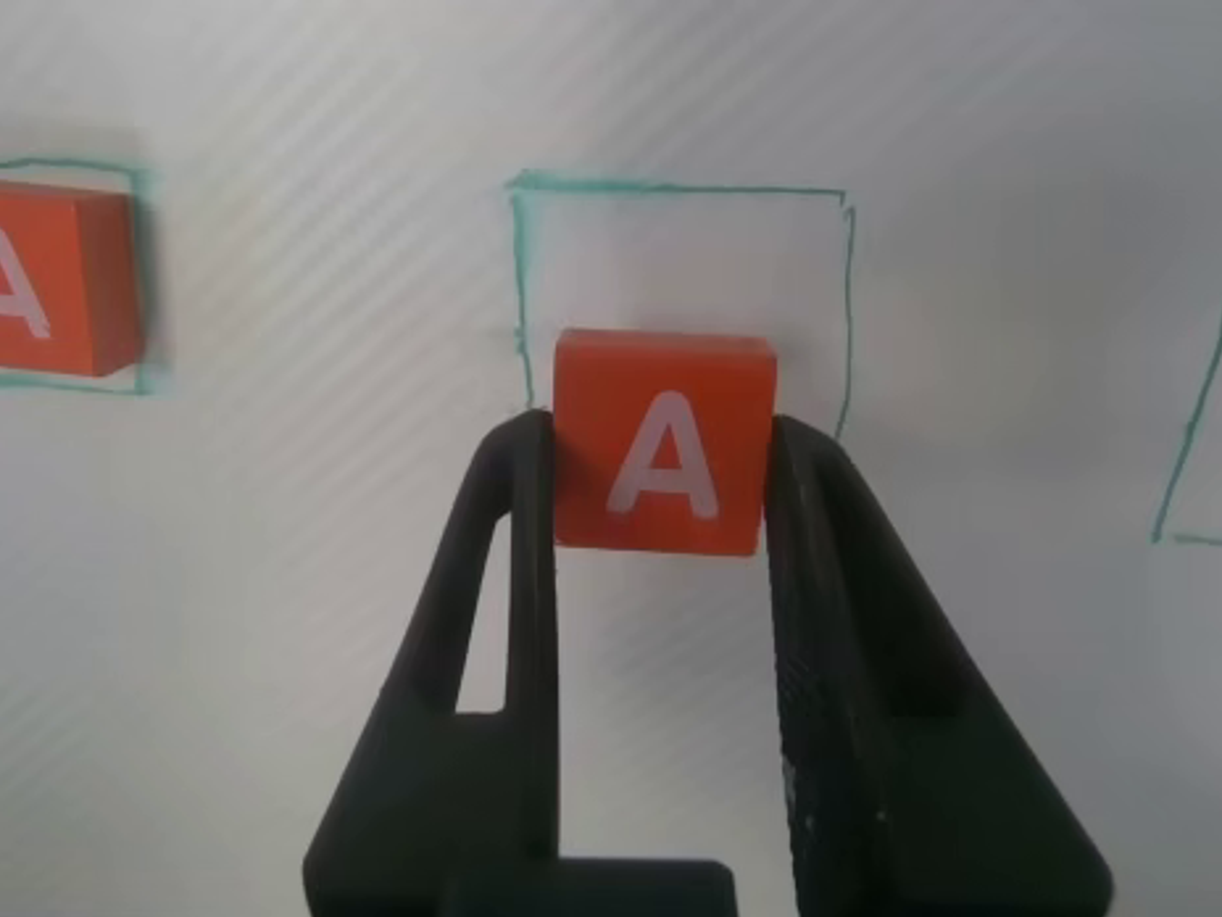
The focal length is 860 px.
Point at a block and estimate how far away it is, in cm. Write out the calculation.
Pixel: (659, 393)
Opposite edges: (655, 548), (667, 332)
Span in pixels = sqrt((667 - 655)^2 + (548 - 332)^2) = 216 px
True span ≈ 3.1 cm
Depth = focal length * true span / span in pixels = 860 * 3.1 / 216 = 12.3 cm
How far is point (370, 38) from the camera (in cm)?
13.6
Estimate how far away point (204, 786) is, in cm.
19.6
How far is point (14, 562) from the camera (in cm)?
17.6
